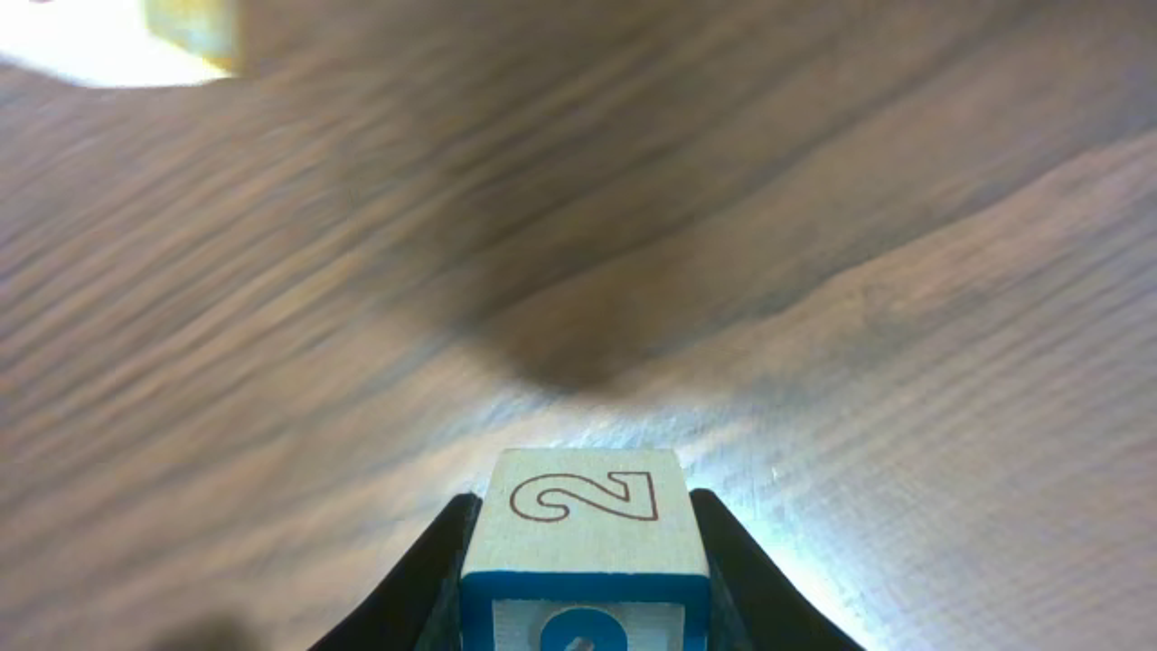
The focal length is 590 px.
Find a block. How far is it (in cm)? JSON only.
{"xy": [584, 568], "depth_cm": 7.1}
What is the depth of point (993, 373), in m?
0.13
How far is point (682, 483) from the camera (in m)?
0.09
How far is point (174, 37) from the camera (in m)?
0.12
